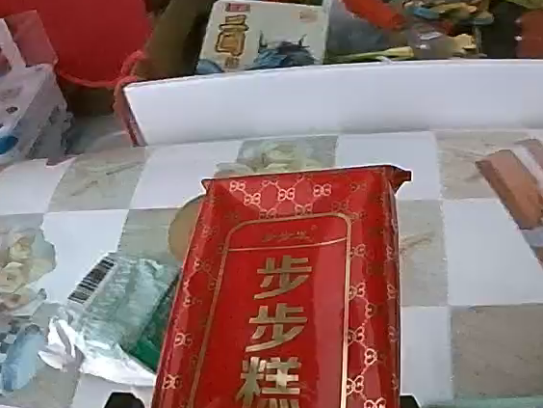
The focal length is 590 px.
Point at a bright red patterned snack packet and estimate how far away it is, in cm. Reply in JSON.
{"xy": [284, 372], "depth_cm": 11.5}
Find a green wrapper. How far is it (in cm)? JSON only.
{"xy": [130, 314], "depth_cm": 27.5}
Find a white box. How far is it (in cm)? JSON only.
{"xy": [409, 102], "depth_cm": 36.4}
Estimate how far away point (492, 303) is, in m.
0.274
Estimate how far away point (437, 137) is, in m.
0.350
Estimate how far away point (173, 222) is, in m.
0.345
